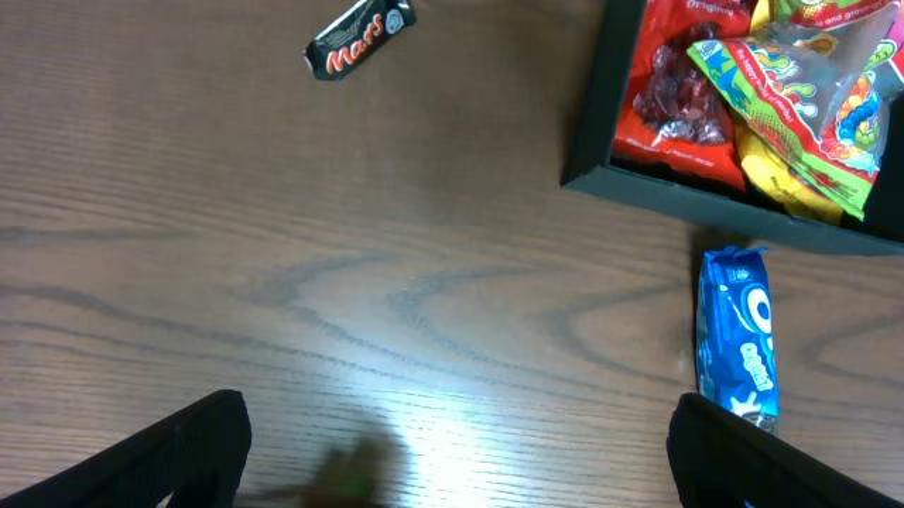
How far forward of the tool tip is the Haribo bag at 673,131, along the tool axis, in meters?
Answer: 0.227 meters
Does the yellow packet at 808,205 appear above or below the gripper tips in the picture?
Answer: above
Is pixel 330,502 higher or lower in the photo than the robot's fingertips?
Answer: lower
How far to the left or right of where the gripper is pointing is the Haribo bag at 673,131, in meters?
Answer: 0.140 meters right
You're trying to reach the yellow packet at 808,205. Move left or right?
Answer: right
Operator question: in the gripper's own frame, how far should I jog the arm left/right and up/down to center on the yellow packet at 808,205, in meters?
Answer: 0.234 meters right, 0.030 meters down
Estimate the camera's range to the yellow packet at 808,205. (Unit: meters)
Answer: 0.299 meters
